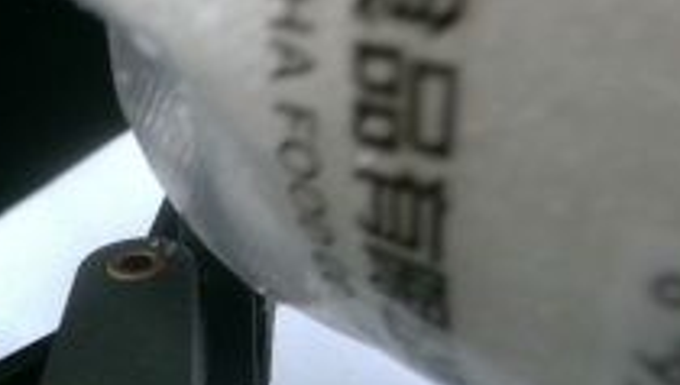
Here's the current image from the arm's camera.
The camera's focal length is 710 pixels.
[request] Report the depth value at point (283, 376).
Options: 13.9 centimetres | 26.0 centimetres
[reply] 26.0 centimetres
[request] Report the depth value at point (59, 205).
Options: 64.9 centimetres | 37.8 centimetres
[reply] 37.8 centimetres
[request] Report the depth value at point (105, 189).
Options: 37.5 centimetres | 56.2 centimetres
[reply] 37.5 centimetres
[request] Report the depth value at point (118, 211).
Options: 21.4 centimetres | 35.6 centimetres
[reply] 35.6 centimetres
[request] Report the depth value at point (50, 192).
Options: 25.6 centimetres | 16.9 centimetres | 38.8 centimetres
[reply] 38.8 centimetres
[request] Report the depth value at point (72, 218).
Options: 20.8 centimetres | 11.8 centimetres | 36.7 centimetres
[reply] 36.7 centimetres
